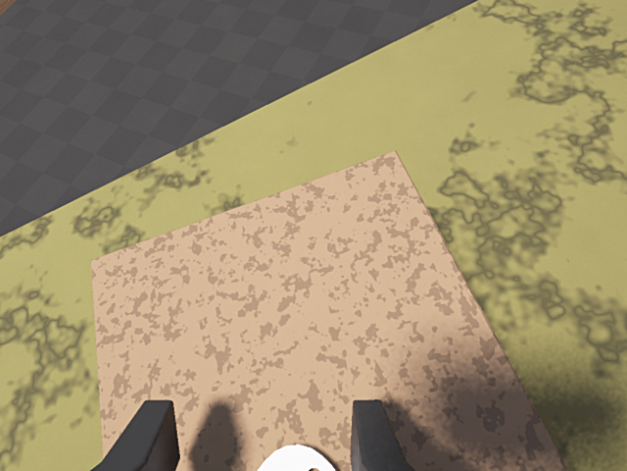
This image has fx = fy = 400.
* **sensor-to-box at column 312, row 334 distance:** 12cm
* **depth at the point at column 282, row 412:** 11cm
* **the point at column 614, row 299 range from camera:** 16cm
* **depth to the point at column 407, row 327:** 11cm
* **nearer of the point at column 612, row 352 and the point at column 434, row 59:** the point at column 612, row 352
